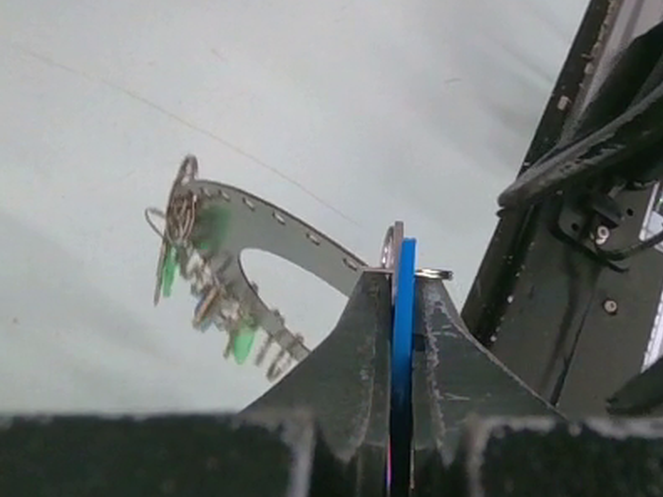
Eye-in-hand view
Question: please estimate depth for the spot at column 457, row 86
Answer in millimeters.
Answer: 552 millimeters

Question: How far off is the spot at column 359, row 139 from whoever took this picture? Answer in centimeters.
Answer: 51.4 centimeters

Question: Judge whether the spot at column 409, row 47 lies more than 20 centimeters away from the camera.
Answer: yes

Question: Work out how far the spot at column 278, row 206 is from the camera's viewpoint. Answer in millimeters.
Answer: 484 millimeters

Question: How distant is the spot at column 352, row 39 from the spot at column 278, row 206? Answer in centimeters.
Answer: 14.9 centimeters

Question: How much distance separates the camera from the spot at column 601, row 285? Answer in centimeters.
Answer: 52.9 centimeters

